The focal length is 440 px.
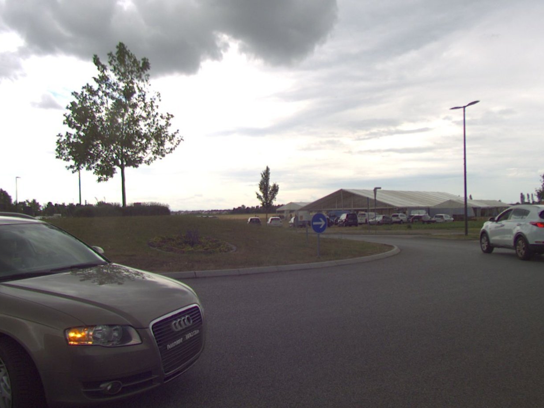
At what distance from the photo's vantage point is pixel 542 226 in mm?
12872

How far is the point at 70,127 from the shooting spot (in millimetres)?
20113

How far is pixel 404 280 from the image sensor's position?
939 cm

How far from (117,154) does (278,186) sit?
812 inches

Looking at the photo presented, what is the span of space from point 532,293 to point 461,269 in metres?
3.32

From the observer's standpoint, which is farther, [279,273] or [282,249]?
[282,249]

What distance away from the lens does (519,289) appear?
27.1ft

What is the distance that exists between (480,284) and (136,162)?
1646cm

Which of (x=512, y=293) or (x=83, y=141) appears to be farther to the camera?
(x=83, y=141)

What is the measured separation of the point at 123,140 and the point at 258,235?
290 inches

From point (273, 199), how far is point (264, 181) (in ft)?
5.75

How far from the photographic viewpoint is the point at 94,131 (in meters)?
18.0

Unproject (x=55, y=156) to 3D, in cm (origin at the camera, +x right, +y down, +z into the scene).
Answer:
(-961, -205, 1884)

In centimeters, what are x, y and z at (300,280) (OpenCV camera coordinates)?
(56, 152, 904)

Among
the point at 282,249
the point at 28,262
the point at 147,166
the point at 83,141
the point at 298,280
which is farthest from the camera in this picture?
the point at 147,166

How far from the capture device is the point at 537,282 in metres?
9.21

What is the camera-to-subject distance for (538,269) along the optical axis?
11313mm

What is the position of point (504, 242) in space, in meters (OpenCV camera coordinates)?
(7.46, 1.22, 14.90)

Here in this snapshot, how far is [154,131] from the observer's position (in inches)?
881

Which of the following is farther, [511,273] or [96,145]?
[96,145]

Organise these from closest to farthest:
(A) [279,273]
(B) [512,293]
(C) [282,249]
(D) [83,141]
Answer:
(B) [512,293], (A) [279,273], (C) [282,249], (D) [83,141]

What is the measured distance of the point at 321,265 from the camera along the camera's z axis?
11.1 meters

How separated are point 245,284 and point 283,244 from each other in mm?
6466
